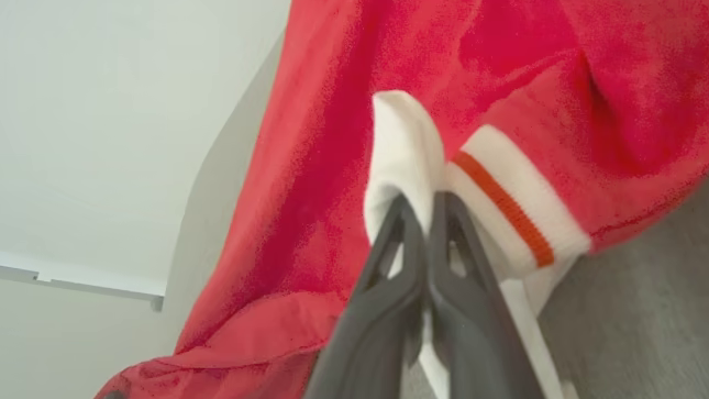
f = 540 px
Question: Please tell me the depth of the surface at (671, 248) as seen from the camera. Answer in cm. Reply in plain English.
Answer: The surface at (671, 248) is at a depth of 12.2 centimeters.

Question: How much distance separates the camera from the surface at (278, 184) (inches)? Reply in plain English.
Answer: The camera sees the surface at (278, 184) at a depth of 10.7 inches.

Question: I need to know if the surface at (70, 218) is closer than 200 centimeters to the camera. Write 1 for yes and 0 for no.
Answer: 1

